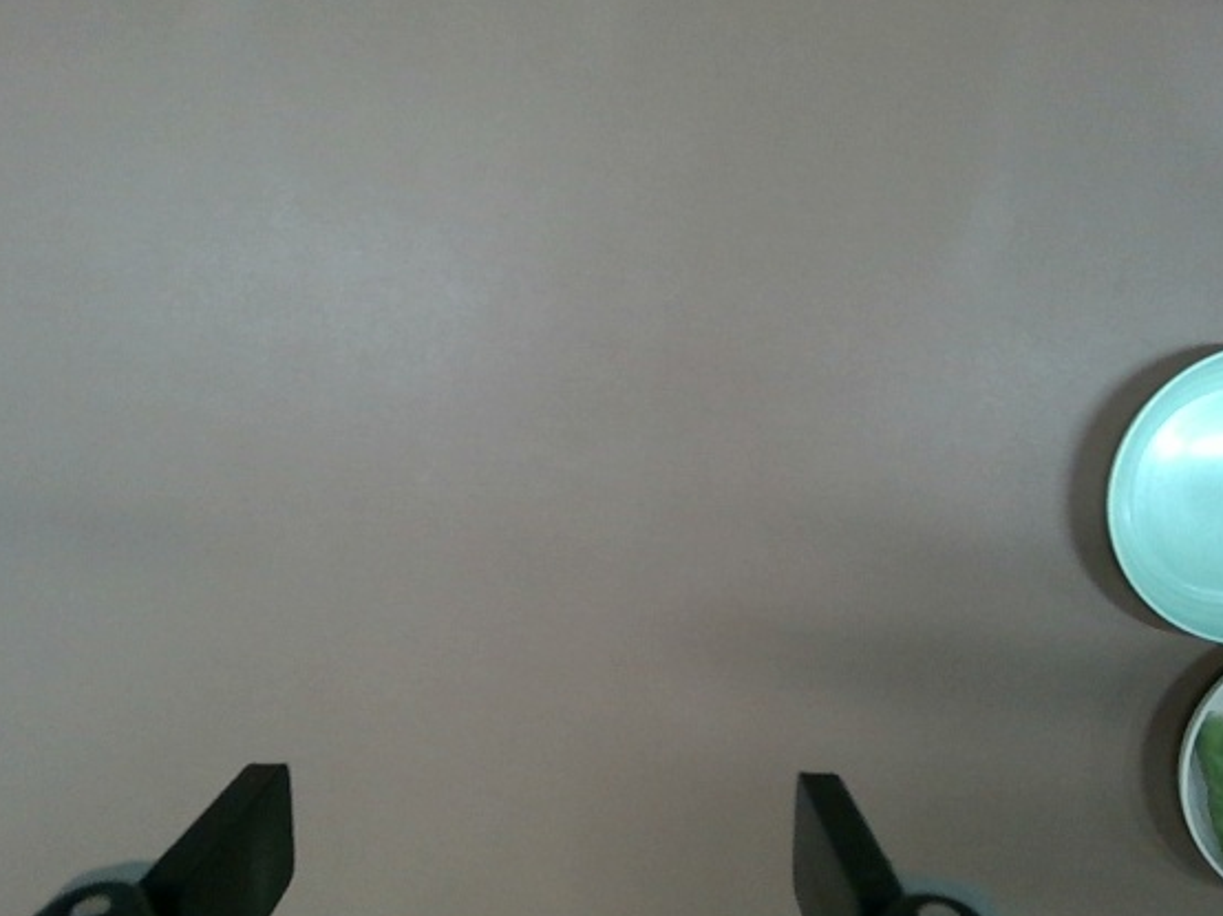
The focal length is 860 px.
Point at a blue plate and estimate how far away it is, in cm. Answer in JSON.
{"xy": [1202, 497], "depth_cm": 57.1}
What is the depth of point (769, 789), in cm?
60.5
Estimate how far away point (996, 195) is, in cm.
55.7
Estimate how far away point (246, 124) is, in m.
0.564
